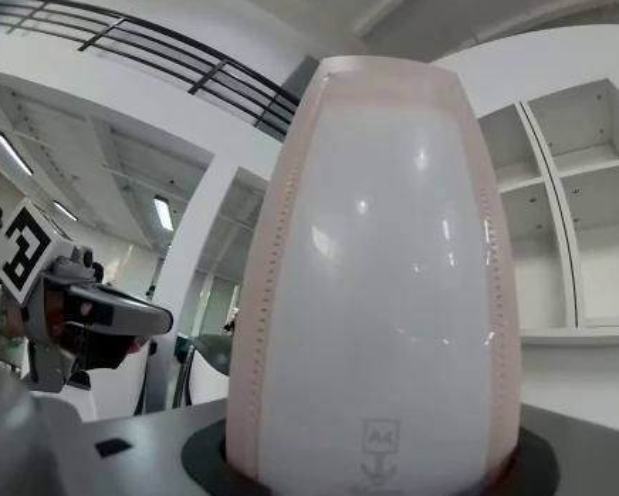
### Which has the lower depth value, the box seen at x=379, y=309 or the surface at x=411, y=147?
Pretty sure it's the box seen at x=379, y=309.

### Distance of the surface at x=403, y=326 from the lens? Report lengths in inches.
Its depth is about 2.1 in.

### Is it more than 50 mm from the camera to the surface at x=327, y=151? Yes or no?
yes

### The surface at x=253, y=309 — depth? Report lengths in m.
Maybe 0.069 m.

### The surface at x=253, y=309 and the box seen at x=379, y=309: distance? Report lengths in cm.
Somewhere around 4.0 cm.

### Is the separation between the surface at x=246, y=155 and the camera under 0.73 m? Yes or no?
no

